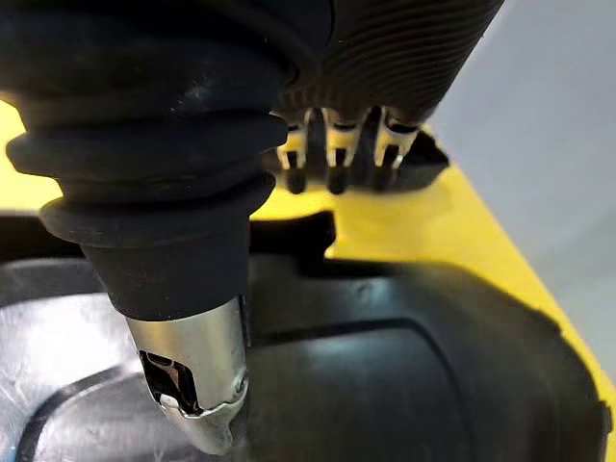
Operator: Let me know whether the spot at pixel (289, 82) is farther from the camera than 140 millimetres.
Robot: No
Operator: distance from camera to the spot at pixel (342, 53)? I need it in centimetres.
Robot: 7.2 centimetres
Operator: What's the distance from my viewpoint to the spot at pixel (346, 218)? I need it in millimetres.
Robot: 227 millimetres
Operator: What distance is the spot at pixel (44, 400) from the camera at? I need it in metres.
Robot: 0.096 metres
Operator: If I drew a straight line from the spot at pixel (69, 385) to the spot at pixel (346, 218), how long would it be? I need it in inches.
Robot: 7.3 inches
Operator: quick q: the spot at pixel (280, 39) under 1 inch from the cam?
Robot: No
